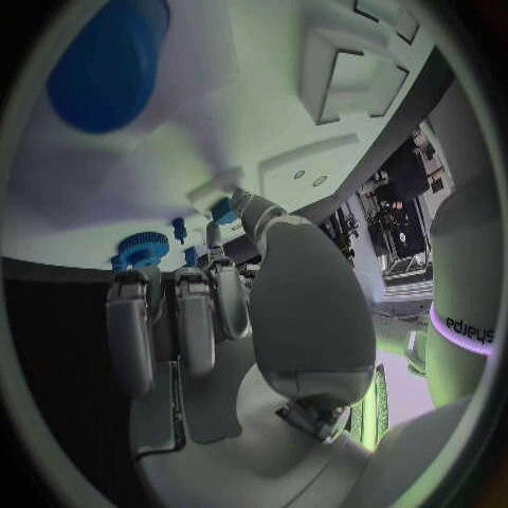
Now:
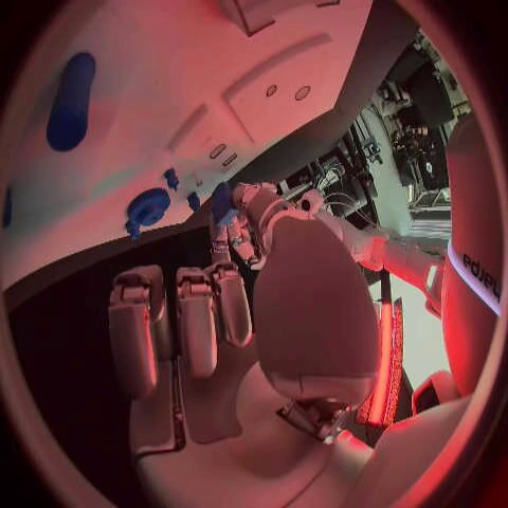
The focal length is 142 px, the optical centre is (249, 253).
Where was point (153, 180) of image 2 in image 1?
[158, 224]
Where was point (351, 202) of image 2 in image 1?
hidden
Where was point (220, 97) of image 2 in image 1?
[257, 166]
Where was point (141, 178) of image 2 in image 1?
[146, 217]
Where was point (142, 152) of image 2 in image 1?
[159, 190]
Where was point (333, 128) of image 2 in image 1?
[327, 209]
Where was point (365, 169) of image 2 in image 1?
[348, 246]
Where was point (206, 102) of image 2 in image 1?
[244, 166]
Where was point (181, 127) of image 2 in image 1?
[209, 181]
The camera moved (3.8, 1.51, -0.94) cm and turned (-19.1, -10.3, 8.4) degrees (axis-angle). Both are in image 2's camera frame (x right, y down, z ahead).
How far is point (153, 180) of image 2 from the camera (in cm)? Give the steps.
Match in image 1: (158, 224)
Lens distortion: too large to triangulate
Depth by eye ≈ 13.7 cm
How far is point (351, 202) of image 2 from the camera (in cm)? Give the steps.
Match in image 1: hidden, so can't triangulate
Depth by eye ≈ 111.7 cm
